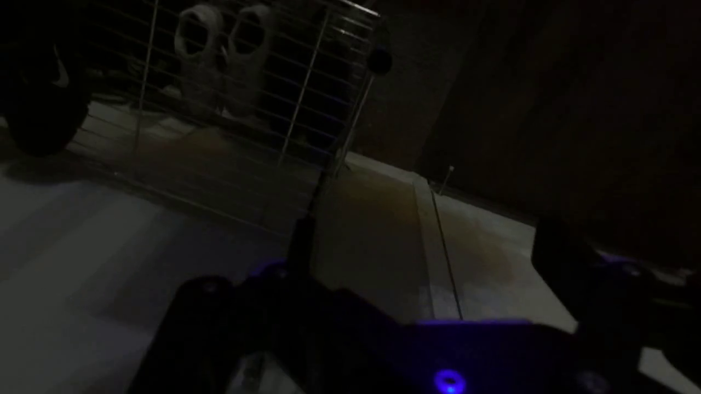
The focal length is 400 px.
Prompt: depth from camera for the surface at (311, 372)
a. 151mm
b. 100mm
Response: b.

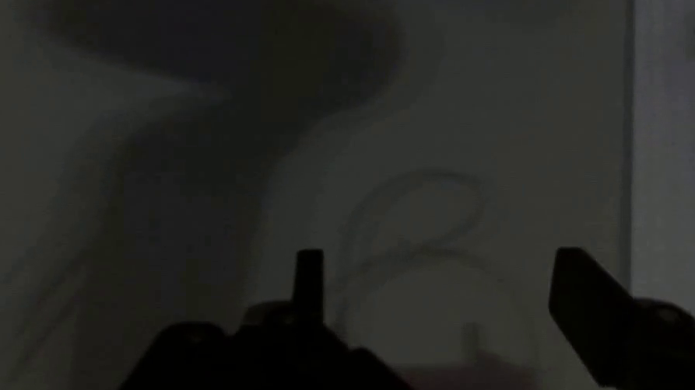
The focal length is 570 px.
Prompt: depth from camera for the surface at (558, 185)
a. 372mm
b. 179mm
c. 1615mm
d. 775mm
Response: a.

